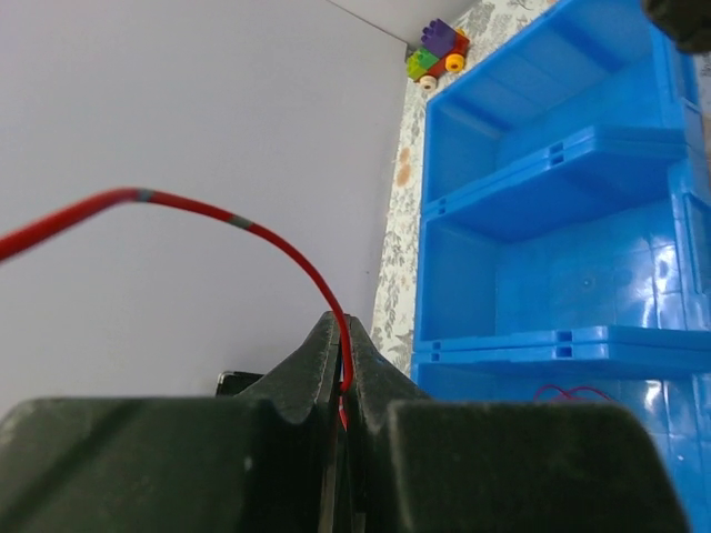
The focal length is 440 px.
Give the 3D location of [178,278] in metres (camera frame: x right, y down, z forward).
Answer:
(-0.239, 0.011, 0.616)

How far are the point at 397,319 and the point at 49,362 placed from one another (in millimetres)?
471

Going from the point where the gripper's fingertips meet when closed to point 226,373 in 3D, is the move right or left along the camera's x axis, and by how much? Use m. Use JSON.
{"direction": "left", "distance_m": 0.166}

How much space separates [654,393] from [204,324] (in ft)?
1.750

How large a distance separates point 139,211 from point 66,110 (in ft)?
0.509

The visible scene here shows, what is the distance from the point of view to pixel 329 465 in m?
0.059

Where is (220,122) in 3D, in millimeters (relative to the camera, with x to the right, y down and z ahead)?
(-192, -225, 661)

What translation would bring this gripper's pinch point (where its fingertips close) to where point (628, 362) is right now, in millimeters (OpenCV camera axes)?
(183, 41, 129)

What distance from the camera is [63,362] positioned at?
21.38 inches

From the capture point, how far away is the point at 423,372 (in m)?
0.434

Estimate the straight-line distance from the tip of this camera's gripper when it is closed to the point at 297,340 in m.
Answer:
0.554

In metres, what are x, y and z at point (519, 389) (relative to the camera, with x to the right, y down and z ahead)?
(0.180, 0.124, 0.452)

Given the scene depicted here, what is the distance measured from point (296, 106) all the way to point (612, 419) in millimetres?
756

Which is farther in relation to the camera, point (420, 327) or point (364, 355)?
point (420, 327)

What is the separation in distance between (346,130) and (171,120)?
29.0cm

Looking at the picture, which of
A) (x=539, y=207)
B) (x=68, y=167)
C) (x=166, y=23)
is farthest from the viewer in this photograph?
(x=166, y=23)

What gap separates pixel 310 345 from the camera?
10.8 centimetres

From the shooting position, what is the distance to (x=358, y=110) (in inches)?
30.83

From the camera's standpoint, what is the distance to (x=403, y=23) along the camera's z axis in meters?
0.798

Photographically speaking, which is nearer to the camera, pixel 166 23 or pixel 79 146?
pixel 79 146

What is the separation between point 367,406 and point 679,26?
0.268ft

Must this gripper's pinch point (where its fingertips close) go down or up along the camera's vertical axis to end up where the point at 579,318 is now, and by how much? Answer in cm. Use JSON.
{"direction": "down", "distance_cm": 2.8}

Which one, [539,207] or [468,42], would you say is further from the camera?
[468,42]

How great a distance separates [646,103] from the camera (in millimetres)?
406

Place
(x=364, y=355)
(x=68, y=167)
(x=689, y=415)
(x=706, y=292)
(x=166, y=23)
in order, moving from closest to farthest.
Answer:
(x=364, y=355)
(x=706, y=292)
(x=689, y=415)
(x=68, y=167)
(x=166, y=23)

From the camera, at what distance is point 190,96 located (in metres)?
0.642

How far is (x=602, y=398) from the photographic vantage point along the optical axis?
37.9 cm
